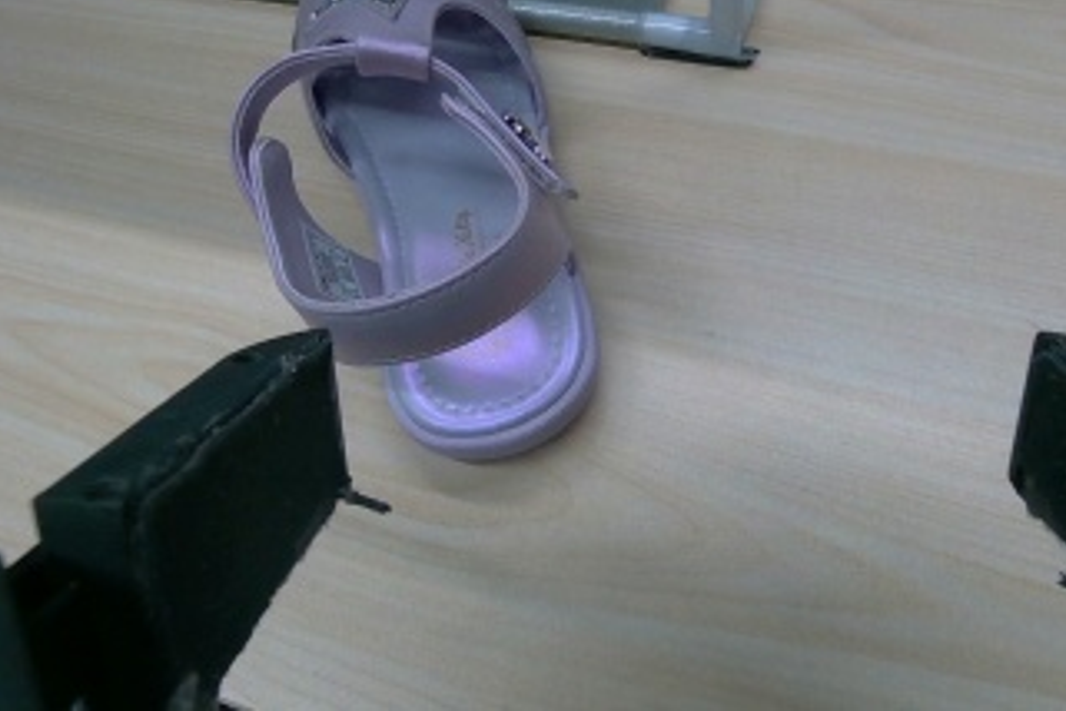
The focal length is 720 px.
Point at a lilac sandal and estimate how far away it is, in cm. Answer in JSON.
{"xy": [466, 313], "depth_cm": 14.1}
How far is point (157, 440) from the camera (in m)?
0.064
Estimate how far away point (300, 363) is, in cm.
8.0
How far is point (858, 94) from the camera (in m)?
0.232
